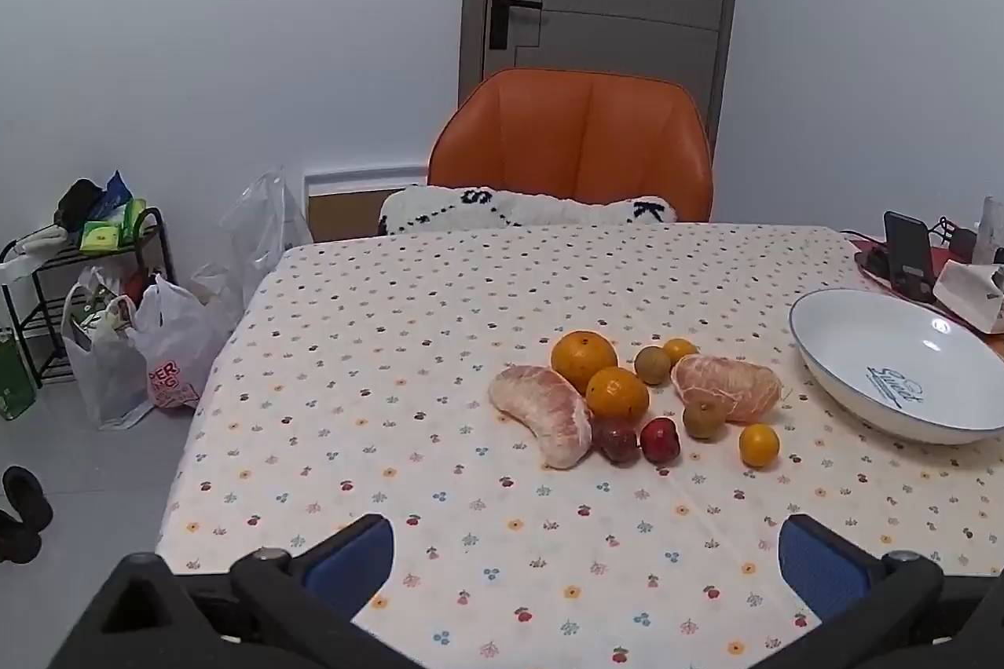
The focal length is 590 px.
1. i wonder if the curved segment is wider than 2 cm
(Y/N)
Y.
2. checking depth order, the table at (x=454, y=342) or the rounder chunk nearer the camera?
The rounder chunk.
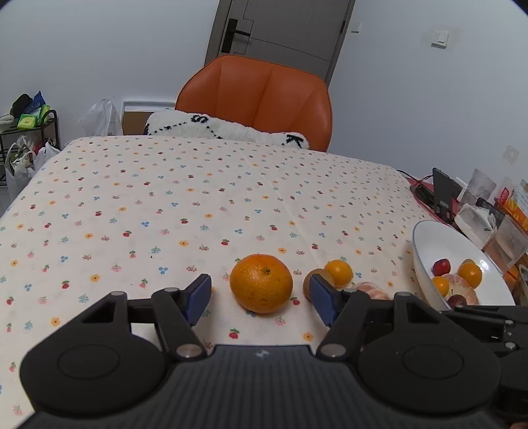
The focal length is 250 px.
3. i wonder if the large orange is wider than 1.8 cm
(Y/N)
Y.
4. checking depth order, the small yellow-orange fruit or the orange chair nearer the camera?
The small yellow-orange fruit.
